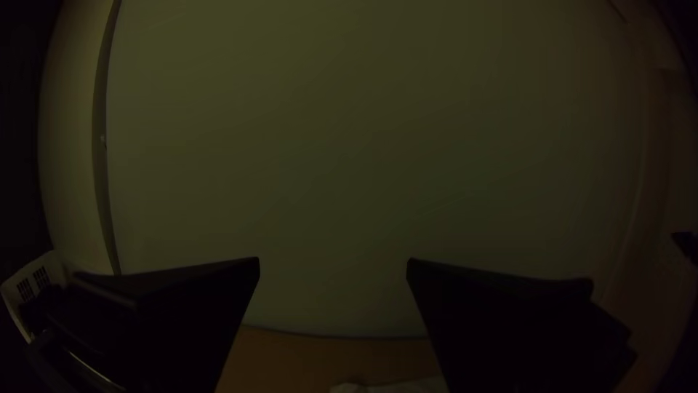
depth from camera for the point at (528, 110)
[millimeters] 386mm
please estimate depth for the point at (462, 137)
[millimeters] 408mm
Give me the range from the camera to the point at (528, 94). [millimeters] 375mm
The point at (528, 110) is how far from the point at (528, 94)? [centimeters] 3.7cm
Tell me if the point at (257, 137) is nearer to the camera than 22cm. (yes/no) no
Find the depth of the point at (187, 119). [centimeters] 40.3cm
